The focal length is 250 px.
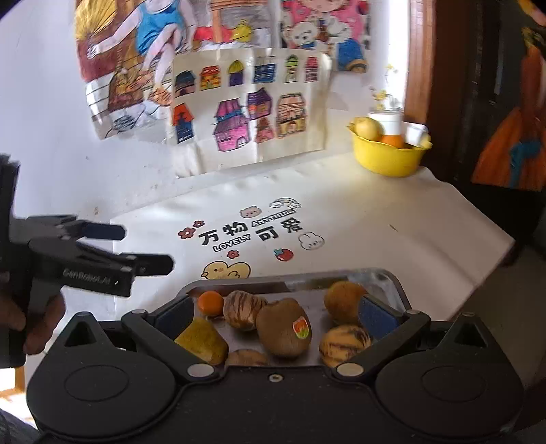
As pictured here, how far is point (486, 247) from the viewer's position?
0.375m

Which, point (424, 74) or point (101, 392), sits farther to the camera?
point (424, 74)

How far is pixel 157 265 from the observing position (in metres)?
0.195

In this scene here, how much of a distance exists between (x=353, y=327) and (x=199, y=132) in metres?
0.447

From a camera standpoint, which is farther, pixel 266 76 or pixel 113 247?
pixel 266 76

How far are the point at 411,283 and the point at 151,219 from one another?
0.482 metres

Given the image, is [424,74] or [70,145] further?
[424,74]

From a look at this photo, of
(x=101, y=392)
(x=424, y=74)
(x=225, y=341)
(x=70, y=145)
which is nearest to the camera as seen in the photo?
(x=101, y=392)

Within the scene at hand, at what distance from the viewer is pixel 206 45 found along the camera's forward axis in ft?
1.207

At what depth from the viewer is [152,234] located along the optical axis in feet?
1.440

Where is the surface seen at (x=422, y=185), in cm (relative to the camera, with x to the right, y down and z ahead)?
(35.3, -11.9, 53.4)

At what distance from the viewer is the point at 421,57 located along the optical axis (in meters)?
0.439

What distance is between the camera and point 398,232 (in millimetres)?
421

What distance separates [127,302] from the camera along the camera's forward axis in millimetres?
323

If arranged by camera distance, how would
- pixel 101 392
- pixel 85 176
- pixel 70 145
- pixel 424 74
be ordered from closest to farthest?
pixel 101 392
pixel 70 145
pixel 85 176
pixel 424 74

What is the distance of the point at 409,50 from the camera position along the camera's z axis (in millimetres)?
460

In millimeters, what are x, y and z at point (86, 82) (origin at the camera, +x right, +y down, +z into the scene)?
(-338, -274, 298)

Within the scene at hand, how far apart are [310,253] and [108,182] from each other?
16.85 inches

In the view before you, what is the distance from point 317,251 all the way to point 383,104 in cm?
42.1

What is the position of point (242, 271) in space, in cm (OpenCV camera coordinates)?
(-4.9, 5.3, 37.1)

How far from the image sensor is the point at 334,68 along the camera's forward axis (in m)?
0.503

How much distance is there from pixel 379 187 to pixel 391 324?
1.629 ft

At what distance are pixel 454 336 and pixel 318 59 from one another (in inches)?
23.11
